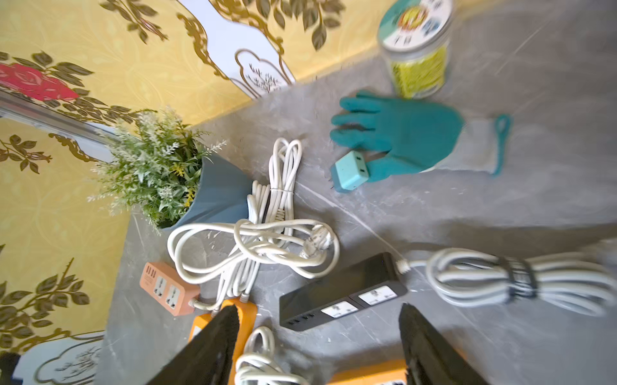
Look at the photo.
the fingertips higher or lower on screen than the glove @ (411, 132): lower
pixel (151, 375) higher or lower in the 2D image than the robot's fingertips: lower
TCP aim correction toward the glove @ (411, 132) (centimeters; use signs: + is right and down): [12.3, -2.8]
